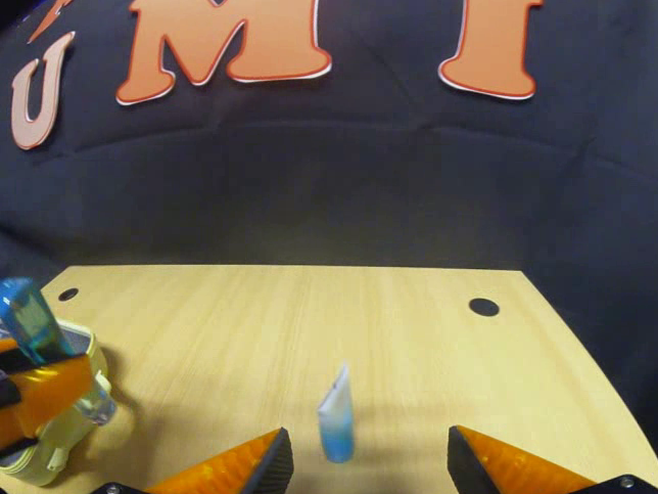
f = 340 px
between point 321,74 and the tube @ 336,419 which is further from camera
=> Point 321,74 is further.
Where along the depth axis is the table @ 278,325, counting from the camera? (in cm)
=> Around 48.6 cm.
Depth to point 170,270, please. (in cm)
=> Maybe 66.8 cm.
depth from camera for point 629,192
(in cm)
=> 44.9 cm, roughly.
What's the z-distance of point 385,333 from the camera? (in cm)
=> 45.9 cm.
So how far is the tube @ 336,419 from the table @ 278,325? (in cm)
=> Close to 26.3 cm.
